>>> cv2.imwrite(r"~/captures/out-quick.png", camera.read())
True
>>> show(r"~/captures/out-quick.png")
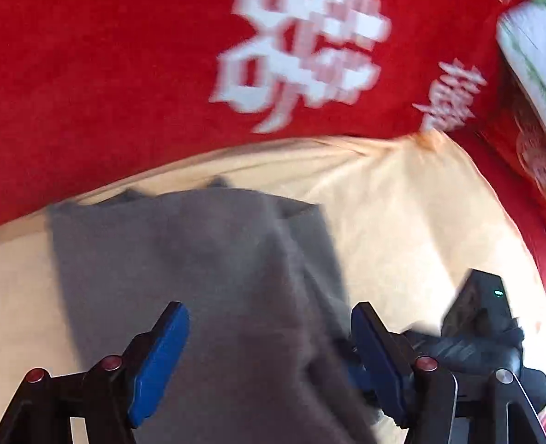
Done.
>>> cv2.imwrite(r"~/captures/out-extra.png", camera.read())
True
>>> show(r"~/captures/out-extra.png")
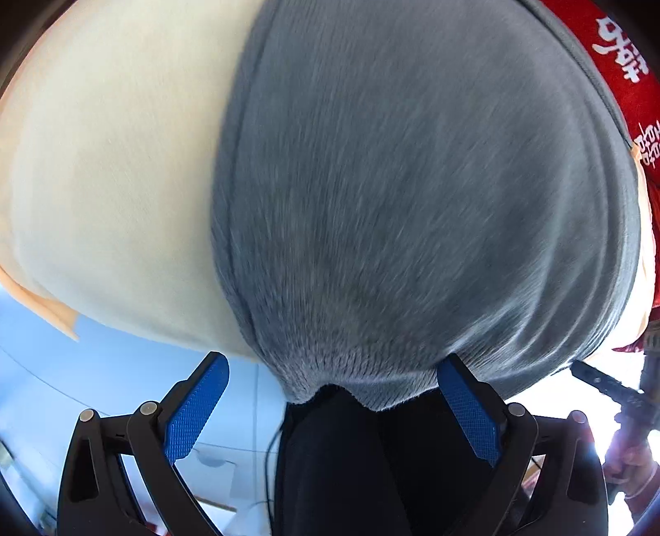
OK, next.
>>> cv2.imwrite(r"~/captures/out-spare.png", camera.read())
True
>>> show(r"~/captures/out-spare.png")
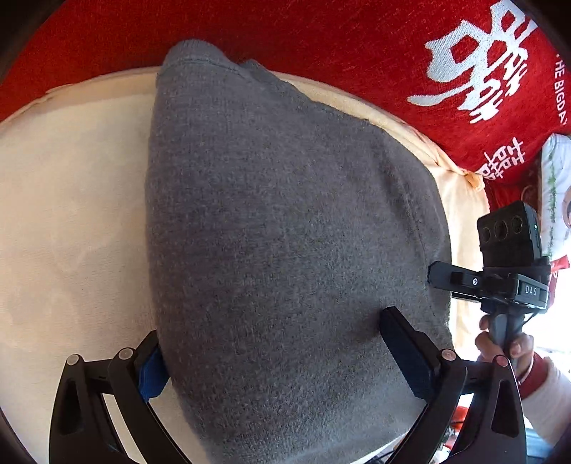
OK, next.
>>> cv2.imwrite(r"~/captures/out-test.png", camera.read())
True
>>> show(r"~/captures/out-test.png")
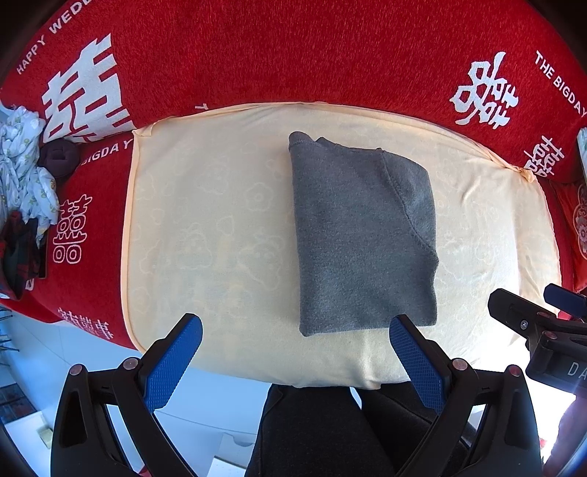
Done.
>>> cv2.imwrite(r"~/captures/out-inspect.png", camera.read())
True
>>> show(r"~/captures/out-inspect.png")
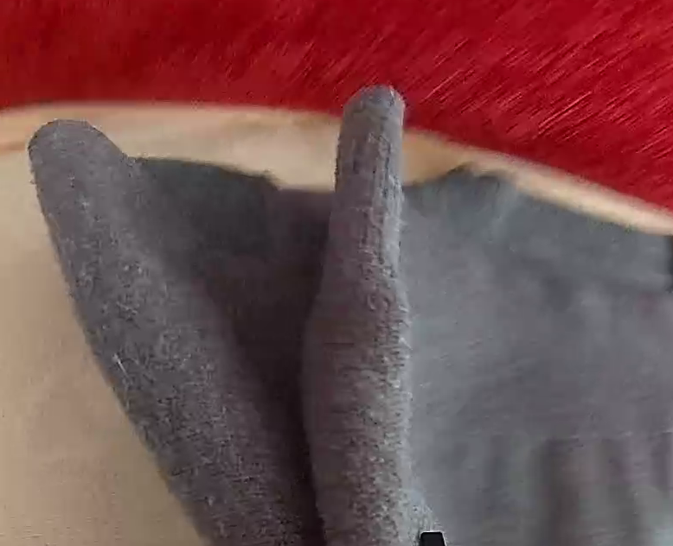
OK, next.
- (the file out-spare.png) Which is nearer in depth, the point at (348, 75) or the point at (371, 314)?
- the point at (371, 314)
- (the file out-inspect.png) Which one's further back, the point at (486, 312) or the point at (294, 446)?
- the point at (486, 312)
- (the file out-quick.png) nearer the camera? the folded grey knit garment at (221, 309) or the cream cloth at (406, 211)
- the folded grey knit garment
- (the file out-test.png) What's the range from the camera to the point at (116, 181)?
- approx. 39.0 centimeters
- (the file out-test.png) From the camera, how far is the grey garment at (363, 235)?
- approx. 29.6 centimeters
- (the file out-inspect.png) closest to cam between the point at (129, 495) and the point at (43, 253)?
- the point at (129, 495)
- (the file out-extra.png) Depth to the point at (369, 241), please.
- approx. 7.7 centimeters
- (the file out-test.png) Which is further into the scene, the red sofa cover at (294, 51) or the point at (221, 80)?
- the point at (221, 80)
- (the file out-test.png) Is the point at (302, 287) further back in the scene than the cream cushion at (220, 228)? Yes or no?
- no
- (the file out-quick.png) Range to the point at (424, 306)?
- approx. 27.9 centimeters
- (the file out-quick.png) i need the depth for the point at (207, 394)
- approx. 19.0 centimeters
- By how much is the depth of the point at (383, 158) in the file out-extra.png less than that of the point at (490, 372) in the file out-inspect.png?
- 11.5 centimeters
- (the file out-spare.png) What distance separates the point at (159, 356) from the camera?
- approx. 7.1 centimeters
